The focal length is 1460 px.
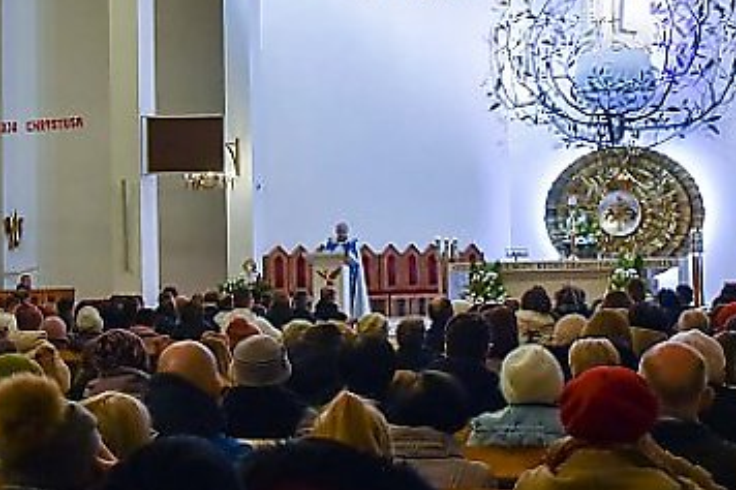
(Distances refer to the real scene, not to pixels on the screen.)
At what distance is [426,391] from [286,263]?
42.4 feet

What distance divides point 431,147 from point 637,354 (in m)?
12.1

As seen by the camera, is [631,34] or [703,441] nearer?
[703,441]

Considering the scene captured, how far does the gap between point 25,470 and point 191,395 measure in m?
1.35

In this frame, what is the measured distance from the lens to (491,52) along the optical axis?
58.1 feet

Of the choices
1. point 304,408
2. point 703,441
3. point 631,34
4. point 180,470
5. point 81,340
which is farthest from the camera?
point 631,34

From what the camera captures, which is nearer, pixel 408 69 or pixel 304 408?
pixel 304 408

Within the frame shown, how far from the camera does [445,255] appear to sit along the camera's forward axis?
685 inches

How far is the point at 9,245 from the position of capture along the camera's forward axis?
55.5ft

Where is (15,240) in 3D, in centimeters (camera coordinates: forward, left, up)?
(1694, 412, 5)

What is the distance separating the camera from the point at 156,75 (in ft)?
57.1

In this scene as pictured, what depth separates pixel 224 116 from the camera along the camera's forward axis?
15.8 metres

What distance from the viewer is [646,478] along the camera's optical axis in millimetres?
2989

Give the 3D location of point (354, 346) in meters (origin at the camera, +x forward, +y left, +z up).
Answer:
(5.32, 0.05, -0.37)

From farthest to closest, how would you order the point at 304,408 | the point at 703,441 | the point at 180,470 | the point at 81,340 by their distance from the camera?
1. the point at 81,340
2. the point at 304,408
3. the point at 703,441
4. the point at 180,470

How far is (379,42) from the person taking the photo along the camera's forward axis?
59.2 feet

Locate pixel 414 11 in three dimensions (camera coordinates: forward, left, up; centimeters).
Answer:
(1799, -57, 288)

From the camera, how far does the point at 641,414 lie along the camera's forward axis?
119 inches

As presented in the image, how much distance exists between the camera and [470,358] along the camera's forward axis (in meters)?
5.86

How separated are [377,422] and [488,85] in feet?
49.1

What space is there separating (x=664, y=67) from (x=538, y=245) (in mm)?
2572

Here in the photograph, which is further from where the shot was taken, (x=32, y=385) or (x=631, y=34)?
(x=631, y=34)

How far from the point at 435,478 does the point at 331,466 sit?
103cm
